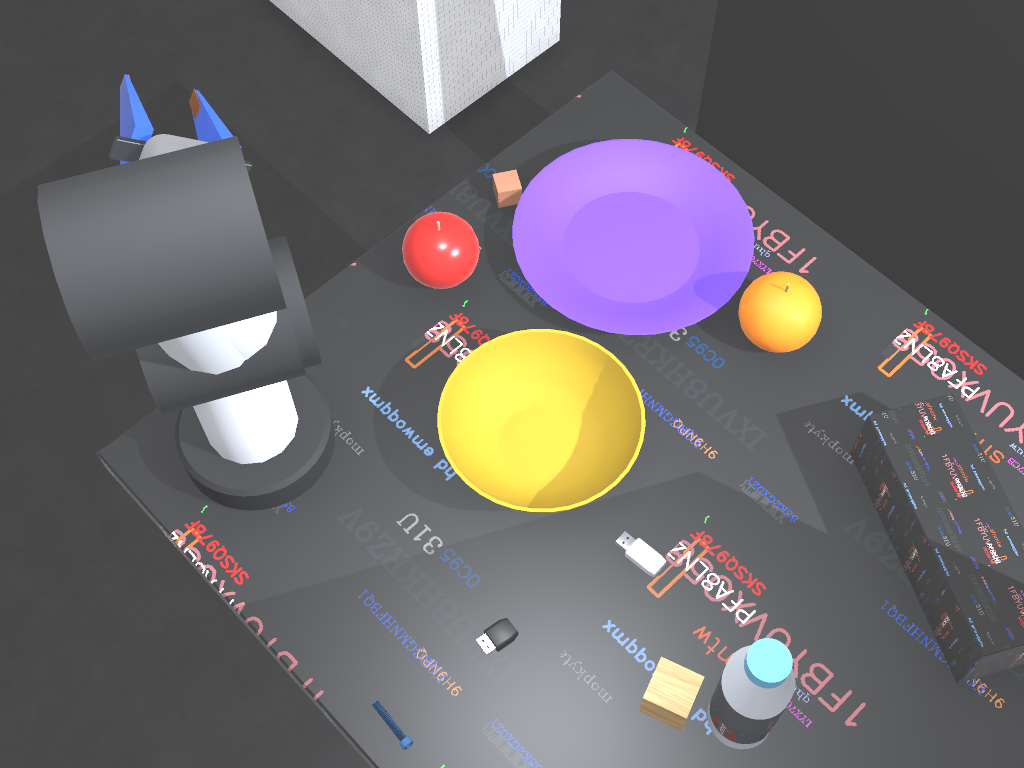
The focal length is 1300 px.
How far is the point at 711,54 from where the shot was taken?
1.448 metres

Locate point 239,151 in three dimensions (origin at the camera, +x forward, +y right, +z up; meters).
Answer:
(0.669, -0.140, 0.119)

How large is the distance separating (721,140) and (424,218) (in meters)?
0.538

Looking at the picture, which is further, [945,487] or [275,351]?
[945,487]

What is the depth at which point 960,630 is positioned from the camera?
95.2cm

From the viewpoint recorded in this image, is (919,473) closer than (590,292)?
Yes

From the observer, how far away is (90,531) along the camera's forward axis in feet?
5.842

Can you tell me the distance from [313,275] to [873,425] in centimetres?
115.0

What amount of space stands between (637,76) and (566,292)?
1.137 metres

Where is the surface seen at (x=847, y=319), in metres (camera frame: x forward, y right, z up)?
(1.143, 0.294, 0.057)

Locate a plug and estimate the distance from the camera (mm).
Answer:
(641, 554), 1026 mm

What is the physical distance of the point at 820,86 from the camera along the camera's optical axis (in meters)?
1.345

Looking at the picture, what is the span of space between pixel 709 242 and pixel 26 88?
57.28 inches

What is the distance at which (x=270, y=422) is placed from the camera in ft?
3.276

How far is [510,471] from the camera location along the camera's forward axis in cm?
106.7

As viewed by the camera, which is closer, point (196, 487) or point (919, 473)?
point (919, 473)

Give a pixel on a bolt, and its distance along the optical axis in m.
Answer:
[393,726], 0.962 m

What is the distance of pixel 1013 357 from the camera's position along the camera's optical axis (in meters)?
1.383

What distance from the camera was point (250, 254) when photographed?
2.171 ft
